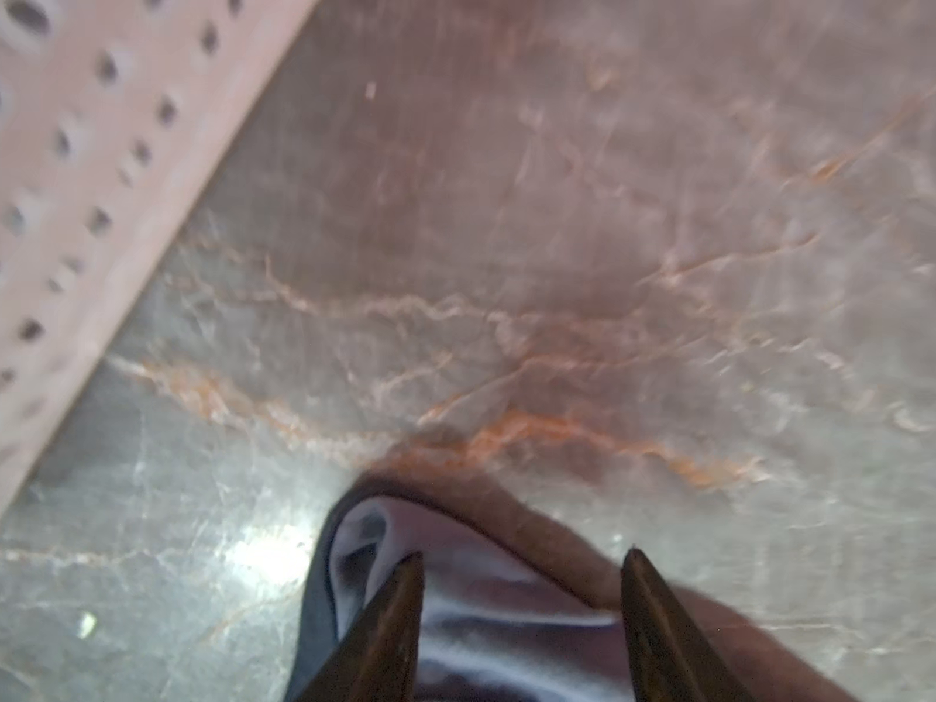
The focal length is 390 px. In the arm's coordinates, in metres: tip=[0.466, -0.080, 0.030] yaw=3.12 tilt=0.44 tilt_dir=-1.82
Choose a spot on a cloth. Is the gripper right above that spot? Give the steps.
Cloth: at (512, 639)
Where the gripper would land: (517, 534)
Gap right in the picture ≈ -0.001 m
Gap up in the picture ≈ -0.028 m
Picture right, in the arm's axes = (cos(yaw), sin(yaw)) = (cos(3.12), sin(3.12)) = (-1.000, 0.022)
Picture up, in the arm's axes = (-sin(yaw), cos(yaw)) = (-0.022, -1.000)
Move = gap right × picture right + gap up × picture up = -0.001 × (-1.000, 0.022) + (-0.028) × (-0.022, -1.000) = (0.002, 0.028) m
Target = tip + move = (0.466, -0.080) + (0.002, 0.028) = (0.468, -0.052) m
Length of the move = √(0.002² + 0.028²) = 0.028 m
Lined up (within 0.02 m)? 0.028 ≥ 0.02, so no
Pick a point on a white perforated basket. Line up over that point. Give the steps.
White perforated basket: at (111, 91)
Where the gripper would land: (517, 534)
Gap right in the picture ≈ -0.094 m
Gap up in the picture ≈ 0.106 m
Picture right, in the arm's axes = (cos(yaw), sin(yaw)) = (cos(3.12), sin(3.12)) = (-1.000, 0.022)
Picture up, in the arm's axes = (-sin(yaw), cos(yaw)) = (-0.022, -1.000)
Move = gap right × picture right + gap up × picture up = -0.094 × (-1.000, 0.022) + 0.106 × (-0.022, -1.000) = (0.092, -0.108) m
Target = tip + move = (0.466, -0.080) + (0.092, -0.108) = (0.558, -0.188) m
Length of the move = √(0.092² + (-0.108)²) = 0.142 m
Lined up to begin with (within 0.02 m)? 0.142 ≥ 0.02, so no
